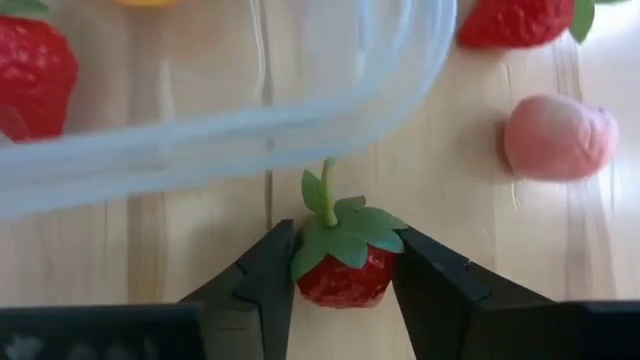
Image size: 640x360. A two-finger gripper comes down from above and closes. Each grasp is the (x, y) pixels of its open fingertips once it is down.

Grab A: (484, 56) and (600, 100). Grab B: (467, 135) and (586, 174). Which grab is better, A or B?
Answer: B

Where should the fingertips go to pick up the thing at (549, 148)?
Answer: [[506, 234], [559, 60]]

